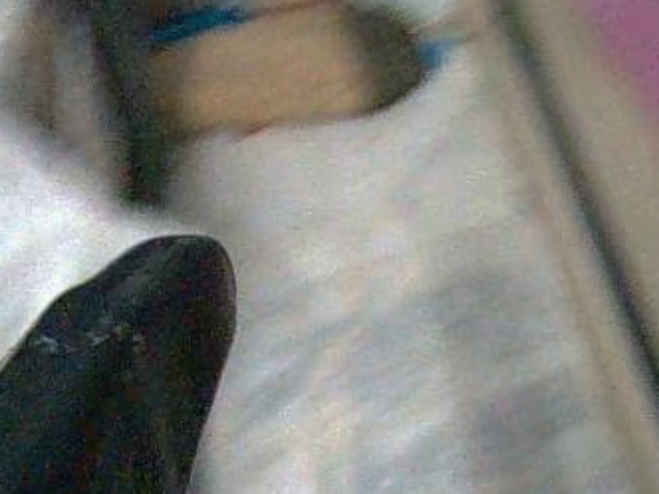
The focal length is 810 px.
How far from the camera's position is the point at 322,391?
83.7 cm

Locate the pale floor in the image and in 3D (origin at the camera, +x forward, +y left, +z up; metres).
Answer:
[394,407], at (0.827, -0.067, -0.164)

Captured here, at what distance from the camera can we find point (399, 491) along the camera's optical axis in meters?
0.780

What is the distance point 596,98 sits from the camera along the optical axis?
2.597ft

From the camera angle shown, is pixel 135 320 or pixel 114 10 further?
pixel 114 10

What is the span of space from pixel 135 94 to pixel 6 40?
22.3cm

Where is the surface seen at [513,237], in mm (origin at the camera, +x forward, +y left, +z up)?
(946, -219, 12)

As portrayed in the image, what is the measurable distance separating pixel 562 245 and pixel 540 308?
0.252 feet

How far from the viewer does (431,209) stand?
0.969m

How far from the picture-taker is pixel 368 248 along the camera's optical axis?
36.76 inches

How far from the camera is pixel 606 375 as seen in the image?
805mm

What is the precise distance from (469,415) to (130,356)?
782 millimetres

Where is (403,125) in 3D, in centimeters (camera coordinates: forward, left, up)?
(105.4, -9.8, 15.9)

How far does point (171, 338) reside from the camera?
0.083 metres

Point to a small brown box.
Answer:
(268, 64)

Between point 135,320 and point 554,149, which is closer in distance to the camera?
point 135,320

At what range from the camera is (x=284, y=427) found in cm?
81.5

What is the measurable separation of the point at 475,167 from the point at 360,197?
0.513ft
